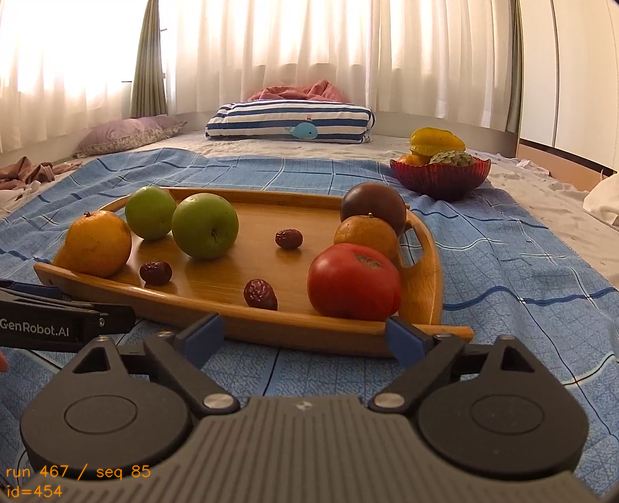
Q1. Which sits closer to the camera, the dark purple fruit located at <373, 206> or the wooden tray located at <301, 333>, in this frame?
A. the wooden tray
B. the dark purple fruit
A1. A

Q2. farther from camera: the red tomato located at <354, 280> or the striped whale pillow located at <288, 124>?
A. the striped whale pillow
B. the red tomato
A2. A

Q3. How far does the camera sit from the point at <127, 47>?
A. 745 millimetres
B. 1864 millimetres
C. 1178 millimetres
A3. C

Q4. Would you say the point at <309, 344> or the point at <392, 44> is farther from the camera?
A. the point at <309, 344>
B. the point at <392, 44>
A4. B

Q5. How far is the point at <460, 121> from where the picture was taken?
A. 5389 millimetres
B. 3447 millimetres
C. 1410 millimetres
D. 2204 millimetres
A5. C

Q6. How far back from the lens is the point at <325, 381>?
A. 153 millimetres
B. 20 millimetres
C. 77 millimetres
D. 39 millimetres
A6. A

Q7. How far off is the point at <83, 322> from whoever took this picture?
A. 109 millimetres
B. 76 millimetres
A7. A

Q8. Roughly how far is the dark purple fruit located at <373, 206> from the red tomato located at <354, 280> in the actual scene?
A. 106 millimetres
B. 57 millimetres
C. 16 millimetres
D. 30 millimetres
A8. A

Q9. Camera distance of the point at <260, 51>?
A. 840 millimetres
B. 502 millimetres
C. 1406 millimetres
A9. C

